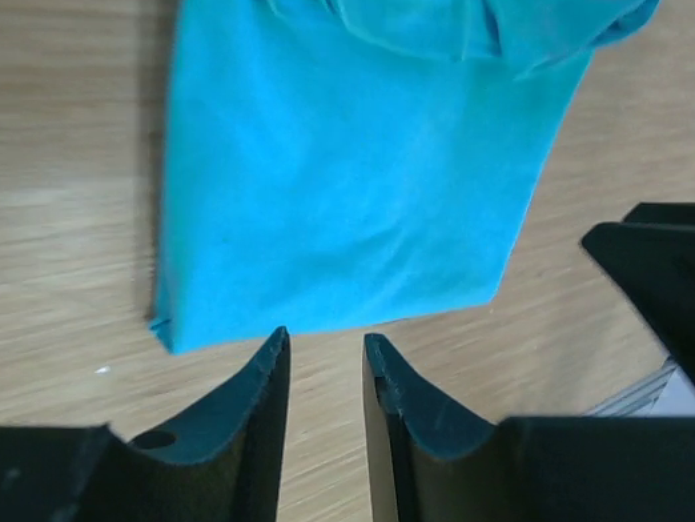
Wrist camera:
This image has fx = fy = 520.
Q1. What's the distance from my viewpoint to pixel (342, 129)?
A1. The depth is 218 millimetres.

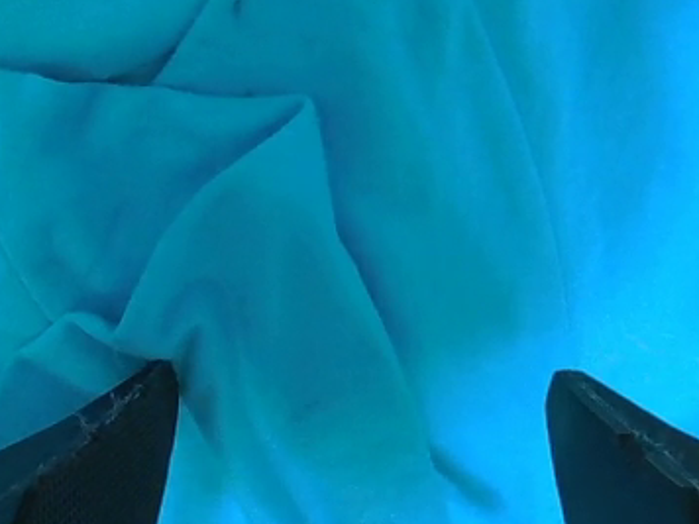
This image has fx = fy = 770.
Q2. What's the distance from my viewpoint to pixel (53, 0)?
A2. The depth is 128 millimetres.

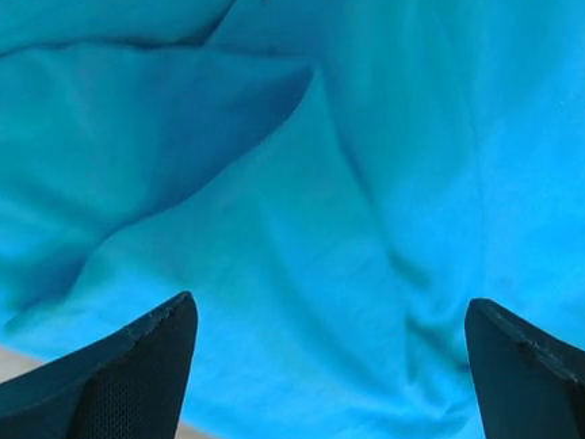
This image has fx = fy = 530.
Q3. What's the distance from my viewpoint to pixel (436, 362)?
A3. The depth is 226 millimetres.

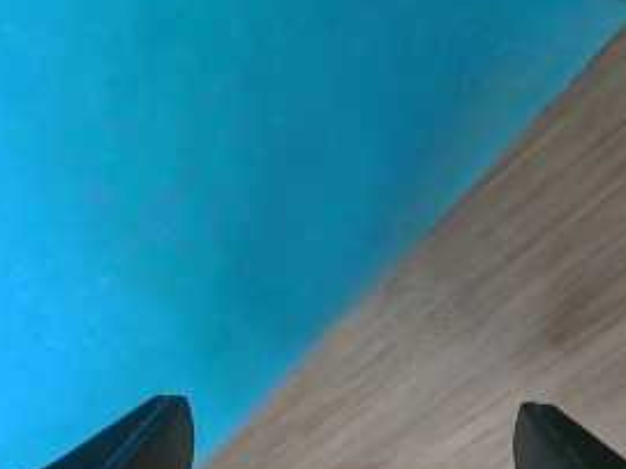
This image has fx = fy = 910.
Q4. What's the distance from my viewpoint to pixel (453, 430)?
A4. The depth is 170 millimetres.

